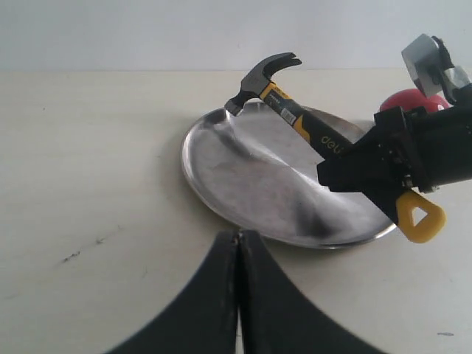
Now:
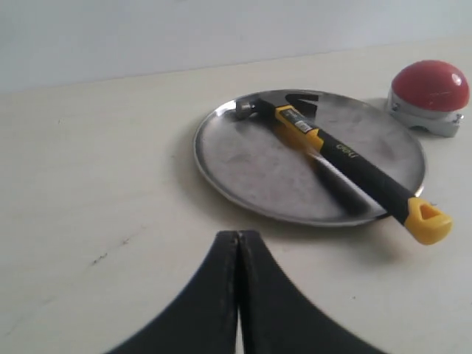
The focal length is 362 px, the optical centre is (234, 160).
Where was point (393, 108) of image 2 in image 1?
hidden
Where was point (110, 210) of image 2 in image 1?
[88, 207]
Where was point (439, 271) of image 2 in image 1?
[409, 300]
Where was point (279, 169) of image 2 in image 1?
[263, 182]
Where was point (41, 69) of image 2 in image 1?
[32, 52]
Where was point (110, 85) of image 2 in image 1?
[102, 76]
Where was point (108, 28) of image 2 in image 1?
[106, 19]
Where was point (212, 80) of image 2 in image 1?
[205, 82]
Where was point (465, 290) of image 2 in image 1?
[431, 323]
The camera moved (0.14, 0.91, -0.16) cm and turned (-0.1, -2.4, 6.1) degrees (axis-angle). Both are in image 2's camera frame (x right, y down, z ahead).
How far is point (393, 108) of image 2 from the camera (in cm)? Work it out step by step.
Same point in image 1: hidden, so can't triangulate
Depth by eye ~ 47.8 cm
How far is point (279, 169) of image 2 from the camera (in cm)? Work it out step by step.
Same point in image 1: (263, 182)
Lens distortion: small
With the camera's turn undone = (263, 182) rotated by (0.1, 2.4, -6.1) degrees = (280, 177)
Shift in y = 177 - 169 = 8 px, too small to triangulate
Depth by eye ~ 40.1 cm
